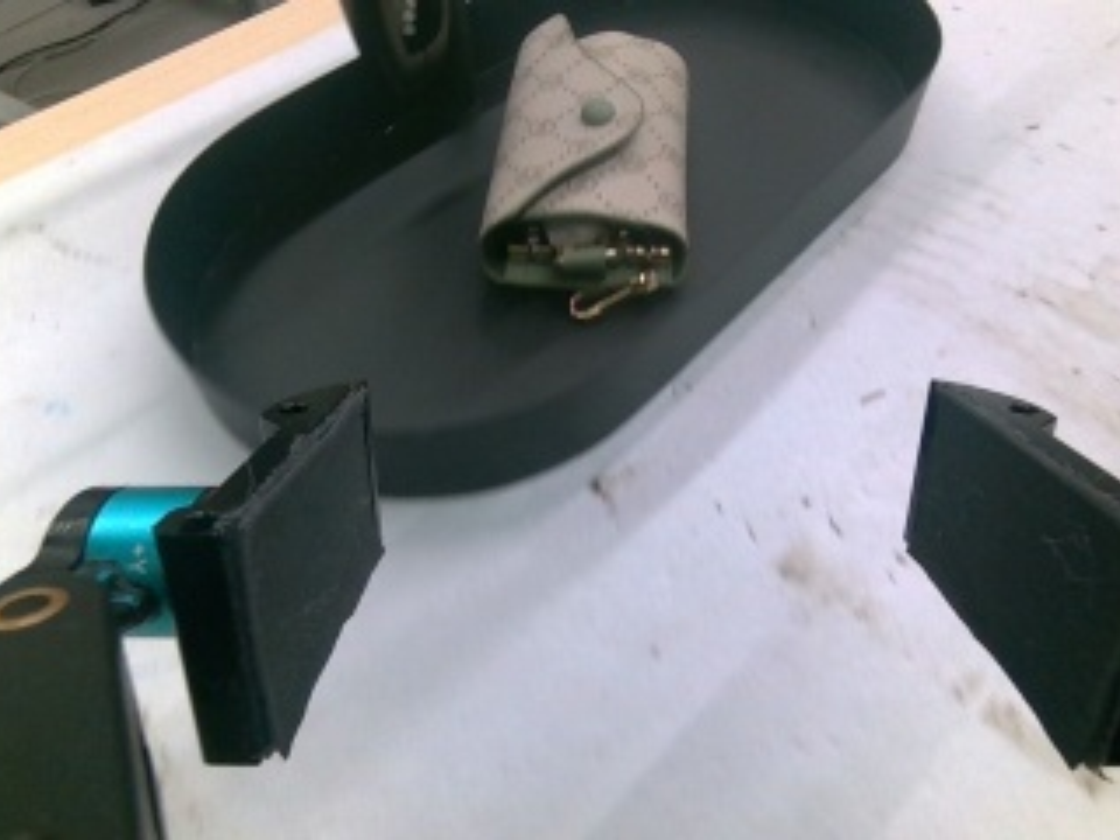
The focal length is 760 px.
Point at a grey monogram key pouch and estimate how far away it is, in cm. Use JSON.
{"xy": [586, 204], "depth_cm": 21.5}
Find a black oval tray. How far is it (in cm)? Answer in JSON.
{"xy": [316, 288], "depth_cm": 23.6}
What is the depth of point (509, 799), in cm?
15.1
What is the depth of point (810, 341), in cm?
22.2
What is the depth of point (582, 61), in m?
0.246
